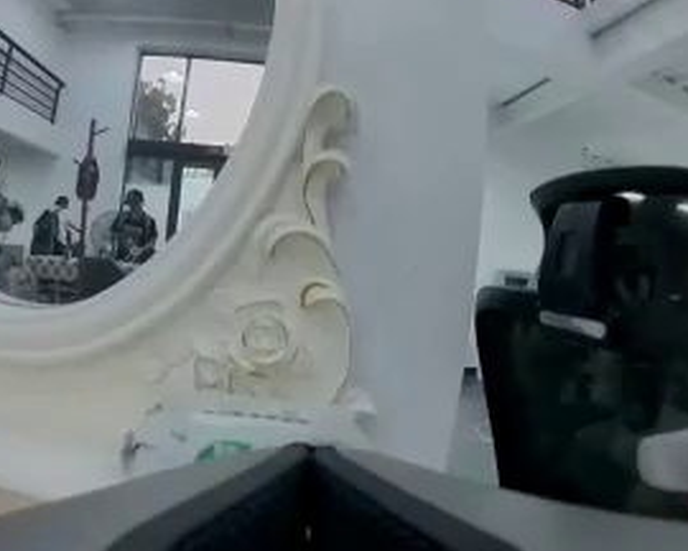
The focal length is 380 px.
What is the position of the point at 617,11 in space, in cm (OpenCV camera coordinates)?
(176.6, -162.5, 188.9)

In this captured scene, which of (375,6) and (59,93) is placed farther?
(375,6)

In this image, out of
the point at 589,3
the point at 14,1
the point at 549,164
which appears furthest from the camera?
the point at 549,164

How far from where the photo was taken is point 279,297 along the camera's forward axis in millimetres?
342

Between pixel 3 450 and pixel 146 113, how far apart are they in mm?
338

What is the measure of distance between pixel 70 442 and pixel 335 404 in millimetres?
236

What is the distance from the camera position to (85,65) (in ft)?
1.060

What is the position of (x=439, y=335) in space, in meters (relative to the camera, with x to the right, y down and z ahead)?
(0.107, 0.067, 0.428)

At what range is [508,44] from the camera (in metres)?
2.149

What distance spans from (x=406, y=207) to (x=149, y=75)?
307 mm

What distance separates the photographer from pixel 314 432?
25.8cm

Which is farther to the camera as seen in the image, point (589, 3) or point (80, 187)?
point (589, 3)

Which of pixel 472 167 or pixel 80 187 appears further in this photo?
pixel 472 167

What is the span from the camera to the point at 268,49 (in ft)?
1.022

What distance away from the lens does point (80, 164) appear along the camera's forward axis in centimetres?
33.1

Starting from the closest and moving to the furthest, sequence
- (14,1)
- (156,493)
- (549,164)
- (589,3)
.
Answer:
1. (156,493)
2. (14,1)
3. (589,3)
4. (549,164)

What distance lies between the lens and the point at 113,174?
1.113ft

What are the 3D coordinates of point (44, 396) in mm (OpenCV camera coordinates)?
(-284, 120, 298)

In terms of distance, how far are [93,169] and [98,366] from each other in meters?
0.198

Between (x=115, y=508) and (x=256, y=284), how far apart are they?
0.923ft

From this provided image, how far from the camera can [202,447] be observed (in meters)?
0.225

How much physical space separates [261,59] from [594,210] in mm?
374

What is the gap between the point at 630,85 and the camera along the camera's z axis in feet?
7.433
